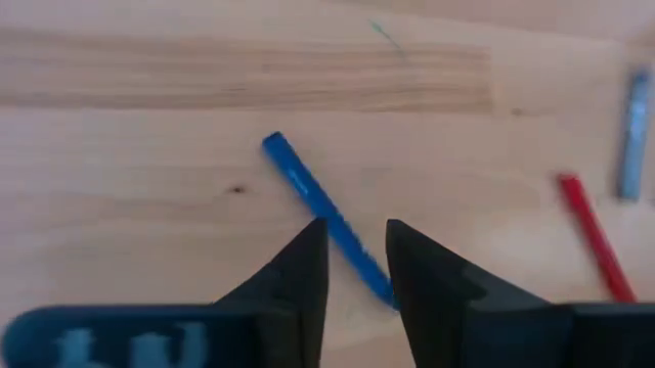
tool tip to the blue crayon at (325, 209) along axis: 2 centimetres.
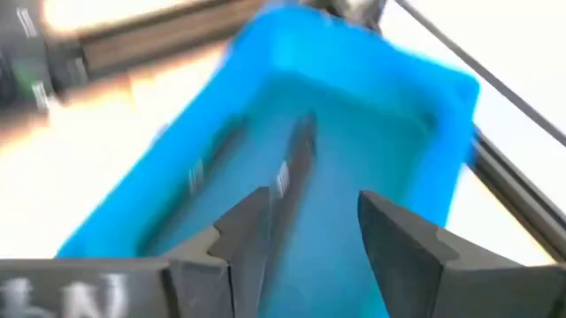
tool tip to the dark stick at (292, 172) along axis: 12 centimetres.
